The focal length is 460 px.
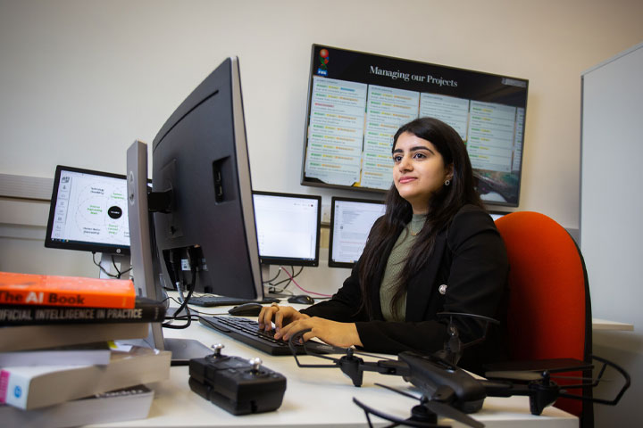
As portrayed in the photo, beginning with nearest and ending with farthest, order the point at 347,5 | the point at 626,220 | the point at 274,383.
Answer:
1. the point at 274,383
2. the point at 626,220
3. the point at 347,5

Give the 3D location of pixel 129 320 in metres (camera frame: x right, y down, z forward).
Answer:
(-0.22, 0.12, 0.53)

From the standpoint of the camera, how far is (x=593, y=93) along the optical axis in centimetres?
215

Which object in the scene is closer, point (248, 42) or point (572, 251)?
point (572, 251)

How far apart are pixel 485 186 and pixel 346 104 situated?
33.3 inches

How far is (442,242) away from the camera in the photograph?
122cm

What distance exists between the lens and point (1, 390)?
17.4 inches

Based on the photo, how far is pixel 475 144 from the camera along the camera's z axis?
2.41 meters

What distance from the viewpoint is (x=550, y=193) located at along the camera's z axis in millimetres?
2541

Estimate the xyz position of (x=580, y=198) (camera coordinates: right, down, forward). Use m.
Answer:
(1.20, -0.07, 2.14)

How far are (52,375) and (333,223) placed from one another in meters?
1.67

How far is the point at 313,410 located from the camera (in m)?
0.54

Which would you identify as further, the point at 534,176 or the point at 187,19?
the point at 534,176

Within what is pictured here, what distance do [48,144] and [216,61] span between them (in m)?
0.79

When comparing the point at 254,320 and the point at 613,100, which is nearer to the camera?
the point at 254,320

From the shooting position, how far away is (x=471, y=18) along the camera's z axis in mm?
2488

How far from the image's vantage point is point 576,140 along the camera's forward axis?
8.53 feet

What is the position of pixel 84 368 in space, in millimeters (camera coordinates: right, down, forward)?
(-239, 156, 467)

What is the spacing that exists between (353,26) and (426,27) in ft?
1.34

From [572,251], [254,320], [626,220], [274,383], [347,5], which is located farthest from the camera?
[347,5]

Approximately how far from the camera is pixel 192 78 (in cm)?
208

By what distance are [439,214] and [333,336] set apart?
572 mm

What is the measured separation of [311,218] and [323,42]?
35.0 inches
